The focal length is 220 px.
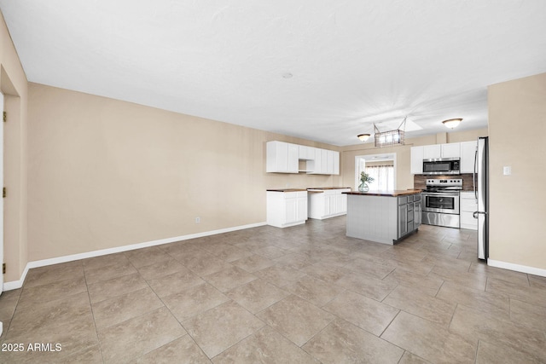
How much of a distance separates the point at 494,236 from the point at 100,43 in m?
5.27

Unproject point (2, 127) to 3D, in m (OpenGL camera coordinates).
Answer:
(-2.90, 0.58, -2.40)

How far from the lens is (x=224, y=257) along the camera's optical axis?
3.49 m

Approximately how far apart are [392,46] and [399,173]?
564cm

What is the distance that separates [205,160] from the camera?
15.8ft

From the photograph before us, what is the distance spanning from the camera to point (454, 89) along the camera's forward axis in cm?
330

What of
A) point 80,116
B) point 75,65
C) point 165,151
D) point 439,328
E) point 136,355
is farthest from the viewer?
point 165,151

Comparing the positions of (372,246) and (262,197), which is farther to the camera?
(262,197)

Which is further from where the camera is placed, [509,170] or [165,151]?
[165,151]

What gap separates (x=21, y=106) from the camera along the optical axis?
263 centimetres

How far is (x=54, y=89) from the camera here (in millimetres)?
3203

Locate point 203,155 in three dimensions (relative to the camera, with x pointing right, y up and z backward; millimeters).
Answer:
(-1477, 562, -4773)

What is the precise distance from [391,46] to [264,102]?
84.0 inches

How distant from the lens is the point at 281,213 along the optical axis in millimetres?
5617

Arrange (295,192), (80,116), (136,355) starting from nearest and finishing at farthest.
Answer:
(136,355) → (80,116) → (295,192)

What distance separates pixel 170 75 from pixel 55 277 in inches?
113

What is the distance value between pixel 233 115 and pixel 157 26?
105 inches

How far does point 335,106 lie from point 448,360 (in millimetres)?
3636

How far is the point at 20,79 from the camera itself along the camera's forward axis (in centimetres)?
259

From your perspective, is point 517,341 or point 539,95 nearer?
point 517,341

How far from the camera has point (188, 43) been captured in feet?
7.29

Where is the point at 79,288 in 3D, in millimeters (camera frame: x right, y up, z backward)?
(-2143, -1183, -2492)

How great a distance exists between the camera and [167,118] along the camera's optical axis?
4270mm
